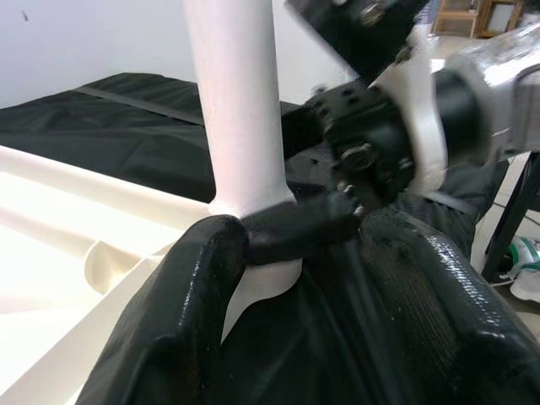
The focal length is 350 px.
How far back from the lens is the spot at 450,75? 6.3 inches.
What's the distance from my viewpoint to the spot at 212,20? 5.2 inches.
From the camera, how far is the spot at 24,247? 9.0 inches.
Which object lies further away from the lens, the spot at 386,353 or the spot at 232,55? The spot at 386,353.
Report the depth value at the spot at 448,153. 6.3 inches.
